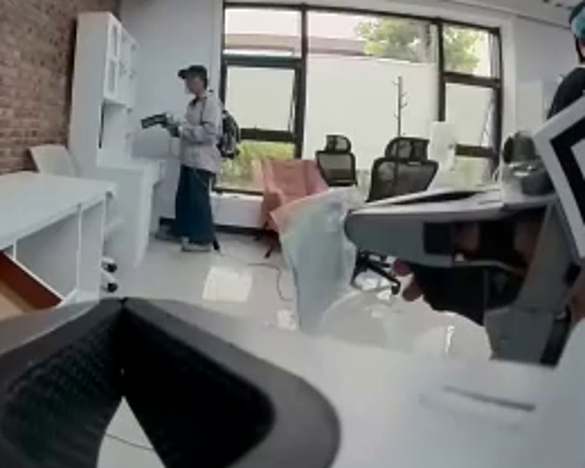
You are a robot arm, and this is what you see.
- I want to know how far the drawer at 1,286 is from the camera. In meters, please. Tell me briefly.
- That's 0.80 metres.
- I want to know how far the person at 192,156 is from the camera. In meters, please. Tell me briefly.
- That's 2.73 metres.
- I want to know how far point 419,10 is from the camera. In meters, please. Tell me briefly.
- That's 3.83 metres.
